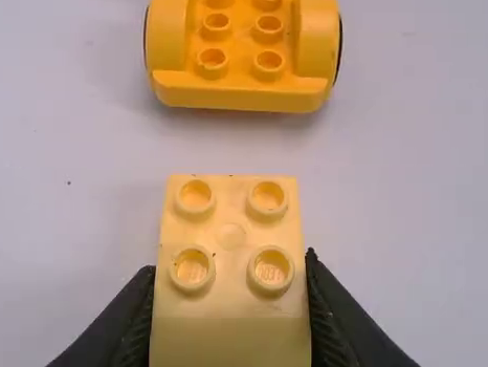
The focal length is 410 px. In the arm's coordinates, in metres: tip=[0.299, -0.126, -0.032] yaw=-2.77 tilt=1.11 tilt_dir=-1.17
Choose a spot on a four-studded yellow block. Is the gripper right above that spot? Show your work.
Four-studded yellow block: at (231, 233)
Going straight down, the gripper lands at: (232, 285)
Offset right in the picture ~ 0.000 m
Offset up in the picture ~ 0.009 m
Picture right, in the arm's axes = (cos(yaw), sin(yaw)) = (cos(-2.77), sin(-2.77)) = (-0.932, -0.363)
Picture up, in the arm's axes = (-sin(yaw), cos(yaw)) = (0.363, -0.932)
Move = offset right * picture right + offset up * picture up = 0.000 * (-0.932, -0.363) + 0.009 * (0.363, -0.932) = (0.003, -0.008) m
Goal = tip + move = (0.299, -0.126) + (0.003, -0.008) = (0.302, -0.134) m
Distance to move = sqrt(0.003**2 + (-0.008)**2) = 0.009 m
Lined up (within 0.02 m)? 0.009 < 0.02, so yes
